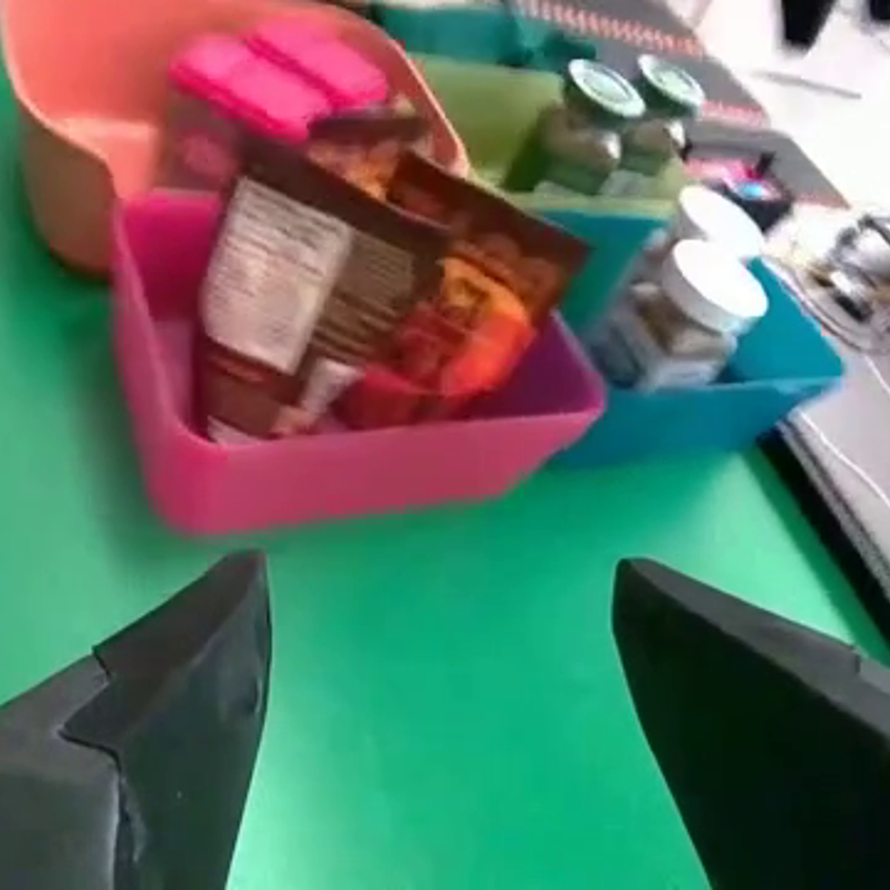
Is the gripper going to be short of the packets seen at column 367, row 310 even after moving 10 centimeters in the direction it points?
Yes
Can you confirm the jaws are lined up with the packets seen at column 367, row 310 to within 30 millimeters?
Yes
